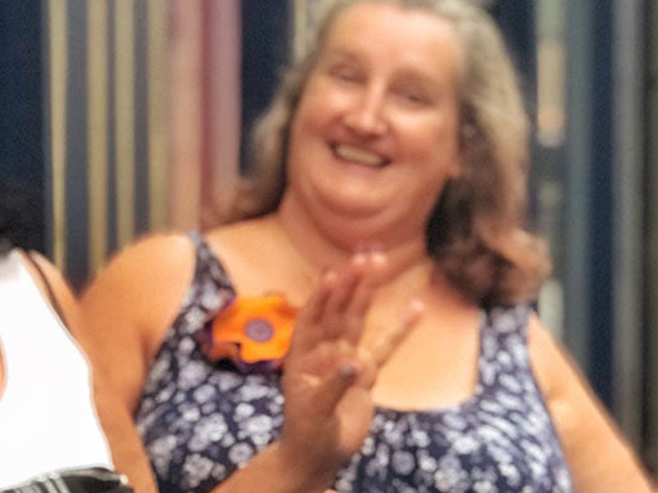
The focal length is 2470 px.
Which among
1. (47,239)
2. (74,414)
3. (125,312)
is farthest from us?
(47,239)

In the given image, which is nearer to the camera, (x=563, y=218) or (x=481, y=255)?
(x=481, y=255)

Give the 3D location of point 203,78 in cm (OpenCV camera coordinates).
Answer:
(-30, -41, 596)

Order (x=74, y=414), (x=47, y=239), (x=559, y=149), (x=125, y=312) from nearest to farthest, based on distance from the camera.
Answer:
1. (x=74, y=414)
2. (x=125, y=312)
3. (x=47, y=239)
4. (x=559, y=149)

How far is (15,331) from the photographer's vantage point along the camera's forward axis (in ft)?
9.71

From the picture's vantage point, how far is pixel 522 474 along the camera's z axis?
342 cm

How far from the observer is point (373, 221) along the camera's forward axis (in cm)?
372

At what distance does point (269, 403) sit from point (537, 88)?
226 inches

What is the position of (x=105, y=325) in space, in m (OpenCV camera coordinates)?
(-0.32, 0.11, 3.52)

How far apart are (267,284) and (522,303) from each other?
1.28 ft

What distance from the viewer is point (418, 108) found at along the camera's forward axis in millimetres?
3754

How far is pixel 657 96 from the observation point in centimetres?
1059

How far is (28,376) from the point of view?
9.52 feet

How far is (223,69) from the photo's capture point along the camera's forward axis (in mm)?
6143

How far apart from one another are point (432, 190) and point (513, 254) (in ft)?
0.51

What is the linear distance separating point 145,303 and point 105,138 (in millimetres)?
1502

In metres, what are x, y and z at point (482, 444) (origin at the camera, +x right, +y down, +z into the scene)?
(0.21, 0.27, 3.42)

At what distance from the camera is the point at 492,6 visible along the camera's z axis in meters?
8.49

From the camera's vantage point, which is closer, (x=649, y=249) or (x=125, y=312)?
(x=125, y=312)

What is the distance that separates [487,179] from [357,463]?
61cm

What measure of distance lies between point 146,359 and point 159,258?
0.56ft

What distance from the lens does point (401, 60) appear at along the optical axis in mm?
3733

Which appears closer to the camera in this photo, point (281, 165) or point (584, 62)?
point (281, 165)
